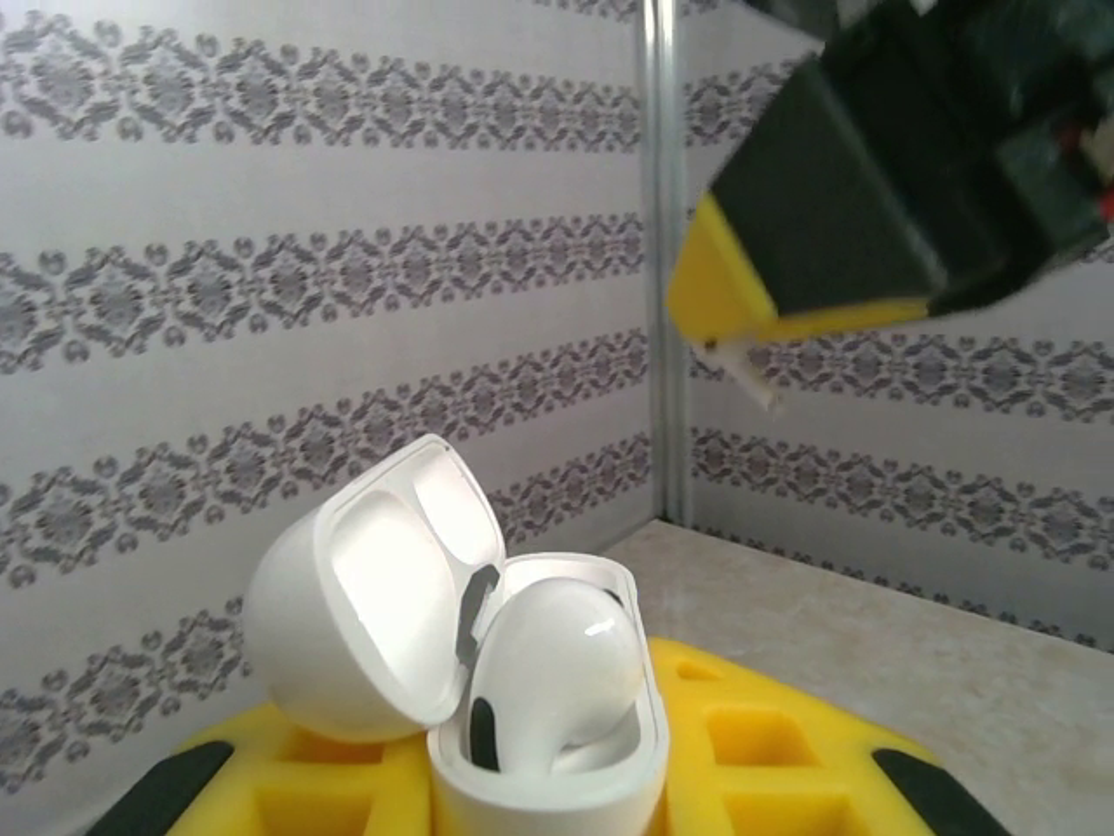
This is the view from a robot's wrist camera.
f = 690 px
Input: If the image were cropped to keep only x >= width / 2, would the part of the white charging case at (x=373, y=600) be cut out?
Output: Yes
Input: Pulling the white charging case at (x=373, y=600) to centre it in the picture: is the trailing edge its left or right side?
Output: Left
